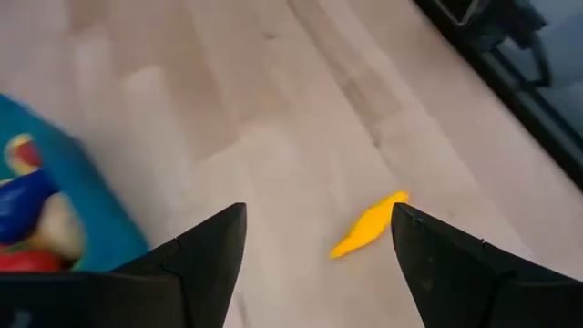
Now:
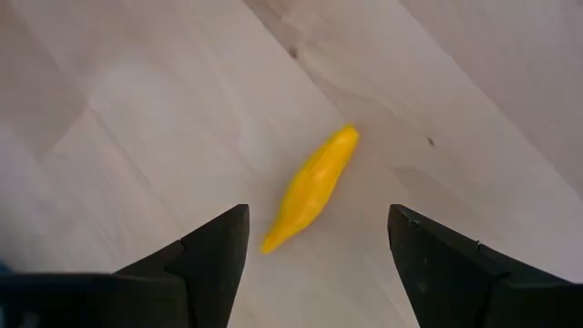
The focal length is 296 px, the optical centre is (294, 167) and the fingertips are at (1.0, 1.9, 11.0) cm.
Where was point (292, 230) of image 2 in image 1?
[353, 246]
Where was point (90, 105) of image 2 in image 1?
[239, 141]
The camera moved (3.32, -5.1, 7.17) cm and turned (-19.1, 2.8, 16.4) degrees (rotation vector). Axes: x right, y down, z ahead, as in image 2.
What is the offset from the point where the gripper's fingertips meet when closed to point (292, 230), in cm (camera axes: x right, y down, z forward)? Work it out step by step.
Same point in image 1: (353, 246)
Lens distortion: small
With the camera's turn undone = (353, 246) rotated by (19.1, -2.8, -16.4) degrees = (342, 129)
Disparity in y = 129 - 230 = -101 px
Pixels from centre = 129 - 167 = -38 px
Depth = (focal length × move down - pixels from centre × move ahead) / disparity = (296 × (-5.1) - (-38) × 7.17) / (-101) = (-1509.6 - (-272.46)) / (-101) = -1237.14 / (-101) = 12.2 cm
Right of the camera = (x - centre x) × depth / focal length = (292 - 294) × 12.2 / 296 = -0.1 cm
Down from the camera = (y - centre y) × depth / focal length = (230 - 167) × 12.2 / 296 = 2.6 cm
Offset = (right, down, depth) - fingertips = (-0.1, 2.6, 12.2) - (1.0, 1.9, 11.0) = (-1.1, 0.7, 1.2) cm
Is that point where the fingertips would close? maybe
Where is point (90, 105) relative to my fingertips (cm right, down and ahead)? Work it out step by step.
Same point in image 1: (239, 141)
Lens distortion: small
With the camera's turn undone = (239, 141) rotated by (19.1, -2.8, -16.4) degrees = (198, 56)
Disparity in x = 198 - 90 = 108 px
Pixels from centre = 198 - 294 = -96 px
Depth = (focal length × move right - pixels from centre × move ahead) / disparity = (296 × 3.32 - (-96) × 7.17) / 108 = (982.72 - (-688.32)) / 108 = 1671.04 / 108 = 15.5 cm
Right of the camera = (x - centre x) × depth / focal length = (90 - 294) × 15.5 / 296 = -10.7 cm
Down from the camera = (y - centre y) × depth / focal length = (105 - 167) × 15.5 / 296 = -3.2 cm
Offset = (right, down, depth) - fingertips = (-10.7, -3.2, 15.5) - (1.0, 1.9, 11.0) = (-11.7, -5.1, 4.5) cm
Is that point where the fingertips would close? no
